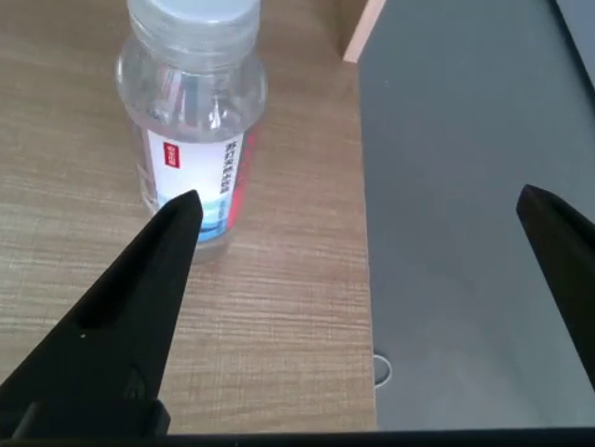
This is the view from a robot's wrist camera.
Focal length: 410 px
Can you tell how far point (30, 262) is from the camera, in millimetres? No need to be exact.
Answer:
246 mm.
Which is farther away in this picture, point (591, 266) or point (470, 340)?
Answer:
Point (470, 340).
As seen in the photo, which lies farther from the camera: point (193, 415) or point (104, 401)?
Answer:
Point (193, 415).
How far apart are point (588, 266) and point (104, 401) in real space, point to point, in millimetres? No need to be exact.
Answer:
95 mm.
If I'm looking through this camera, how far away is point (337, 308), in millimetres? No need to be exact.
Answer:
285 mm.
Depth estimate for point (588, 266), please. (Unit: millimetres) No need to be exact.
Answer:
81 mm.
